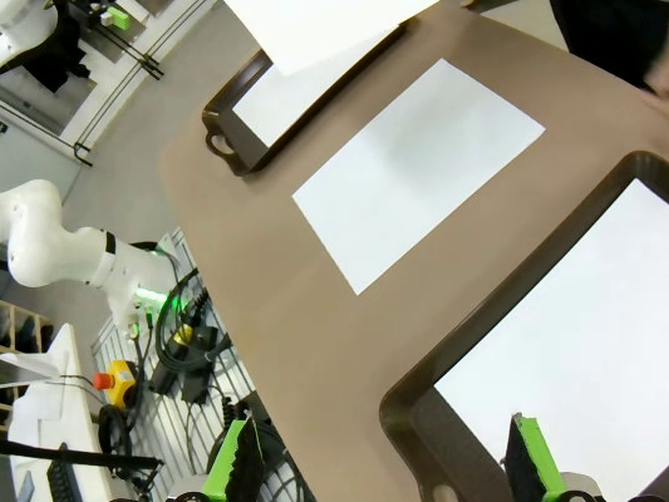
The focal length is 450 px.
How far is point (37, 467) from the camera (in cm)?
94.5
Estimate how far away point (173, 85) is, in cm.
298.6
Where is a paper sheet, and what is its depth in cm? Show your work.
Pixel: (447, 133)
Edges: (324, 243), (495, 93)
Apparent size = √((495 - 324)² + (243 - 93)²) = 227 px
Physical size ≈ 29.5 cm
Distance = focal length × physical size / apparent size = 450 × 29.5 / 227 = 58.5 cm
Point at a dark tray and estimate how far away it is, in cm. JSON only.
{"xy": [444, 456], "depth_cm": 41.5}
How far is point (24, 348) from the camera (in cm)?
266.0
